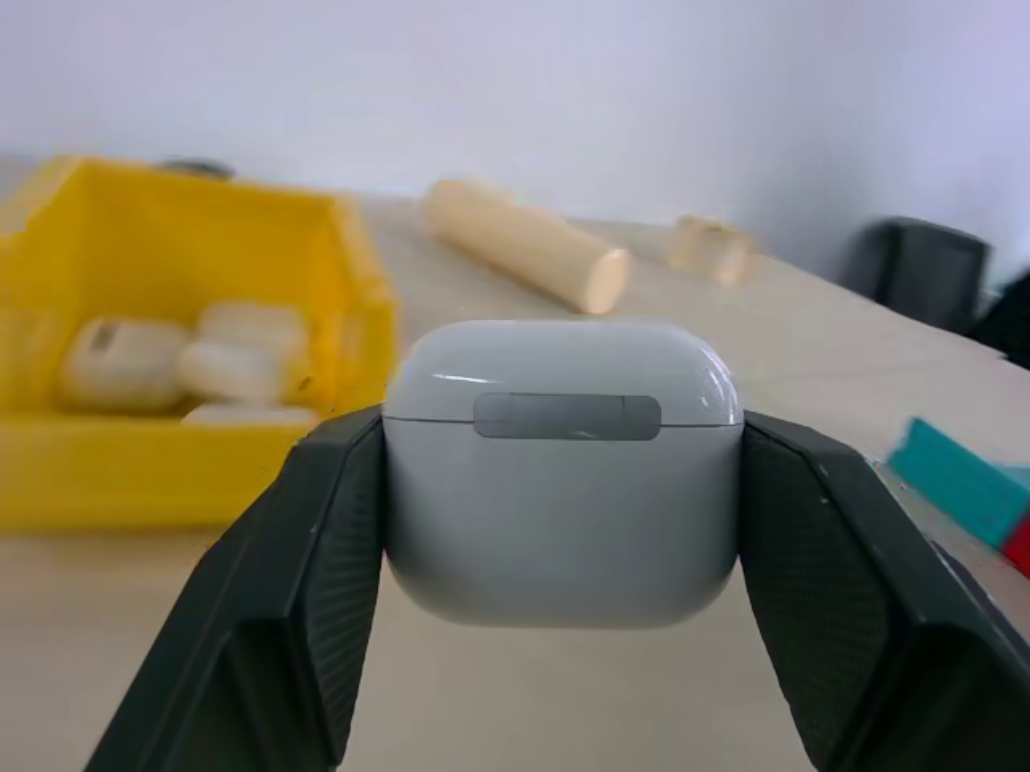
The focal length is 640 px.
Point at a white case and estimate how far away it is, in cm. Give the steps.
Pixel: (564, 468)
Endpoints: (388, 474), (737, 474)
Apparent size = 737 − 388 = 349 px
Actual size ≈ 4.8 cm
Depth = focal length × actual size ÷ apparent size = 640 × 4.8 ÷ 349 = 8.8 cm
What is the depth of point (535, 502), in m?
0.086
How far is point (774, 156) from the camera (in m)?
0.882
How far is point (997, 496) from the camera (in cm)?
33.0
